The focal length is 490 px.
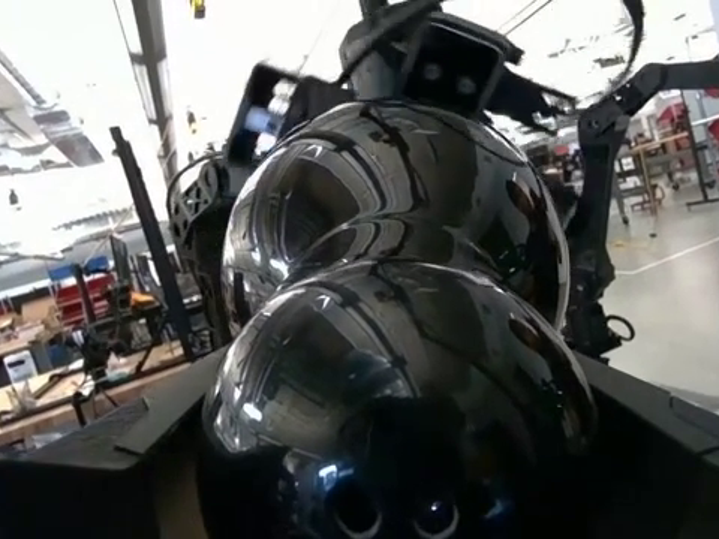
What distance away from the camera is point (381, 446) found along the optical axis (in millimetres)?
62

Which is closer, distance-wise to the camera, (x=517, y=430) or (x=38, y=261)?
(x=517, y=430)

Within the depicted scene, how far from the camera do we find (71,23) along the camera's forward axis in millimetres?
3289

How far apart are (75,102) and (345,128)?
4.757 m

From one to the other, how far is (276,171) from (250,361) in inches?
2.28

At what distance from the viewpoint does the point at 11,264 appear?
14.384ft

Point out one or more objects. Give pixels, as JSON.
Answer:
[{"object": "glossy shade", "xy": [393, 255]}]

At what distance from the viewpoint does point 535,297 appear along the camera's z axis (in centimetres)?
11.5

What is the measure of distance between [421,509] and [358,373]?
19 millimetres

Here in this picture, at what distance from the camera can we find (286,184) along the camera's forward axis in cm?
11.4

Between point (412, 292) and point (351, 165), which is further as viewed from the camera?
point (351, 165)

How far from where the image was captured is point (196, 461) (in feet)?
0.231

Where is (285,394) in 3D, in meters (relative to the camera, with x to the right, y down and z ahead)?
(-0.010, 0.017, 0.068)

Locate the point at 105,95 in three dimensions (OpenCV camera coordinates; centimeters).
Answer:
(-212.9, -146.4, 401.9)

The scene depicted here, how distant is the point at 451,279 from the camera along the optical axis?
7.8 cm

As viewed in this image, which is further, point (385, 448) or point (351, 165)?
point (351, 165)

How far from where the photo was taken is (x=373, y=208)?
10.9 centimetres
